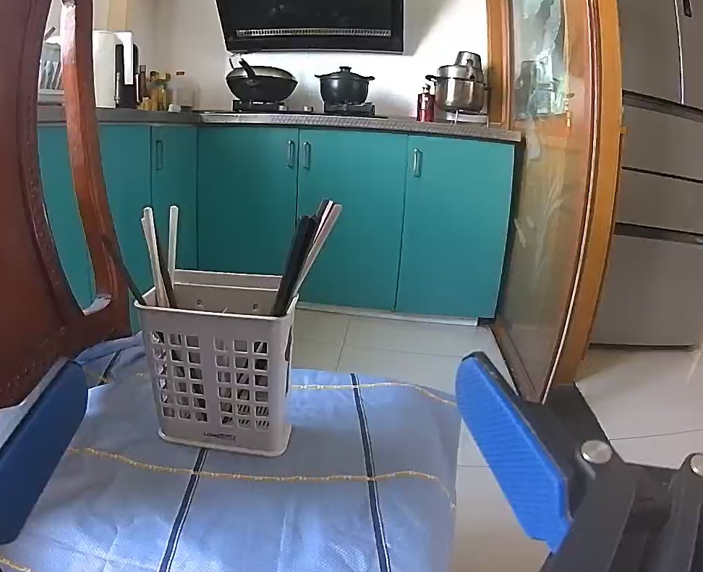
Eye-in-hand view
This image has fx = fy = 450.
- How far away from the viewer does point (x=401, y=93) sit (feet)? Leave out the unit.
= 6.7
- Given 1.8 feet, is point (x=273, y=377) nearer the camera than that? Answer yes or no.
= yes
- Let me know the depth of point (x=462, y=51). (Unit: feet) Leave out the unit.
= 6.0
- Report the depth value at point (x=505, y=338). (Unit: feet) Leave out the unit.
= 5.4
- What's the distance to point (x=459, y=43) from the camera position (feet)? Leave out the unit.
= 6.4
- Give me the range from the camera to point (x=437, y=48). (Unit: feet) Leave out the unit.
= 6.5
